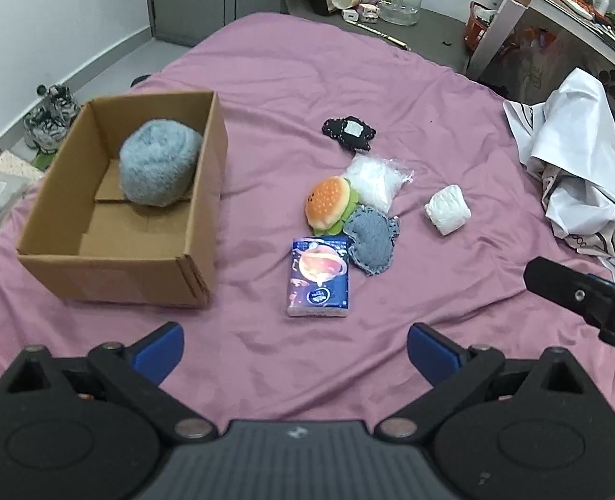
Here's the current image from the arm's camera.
**Taking the surface at (187, 264) as the closer one, how much farther is the surface at (290, 179) in m? Roughly is fine.**
Approximately 0.15m

**How far off is the surface at (395, 393) from whoever took this picture in m? Roughly is fine.**
Approximately 0.28m

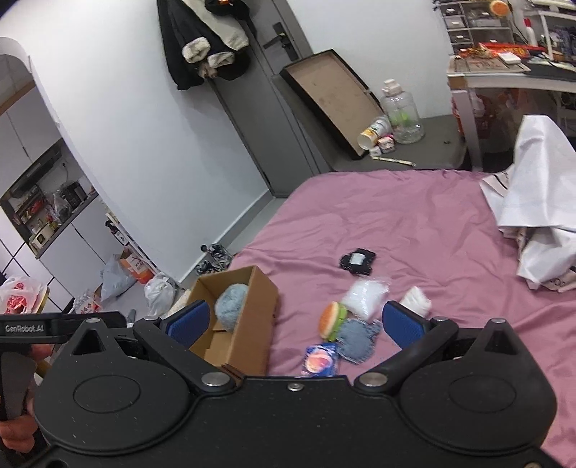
**Taking the surface at (191, 364) as the closer one, how much farther is the surface at (371, 279) in m? Roughly is fine.**
Approximately 0.38m

**How far off is the surface at (78, 143) from whoever took this picture in m? Roughly is fine.**
Approximately 0.97m

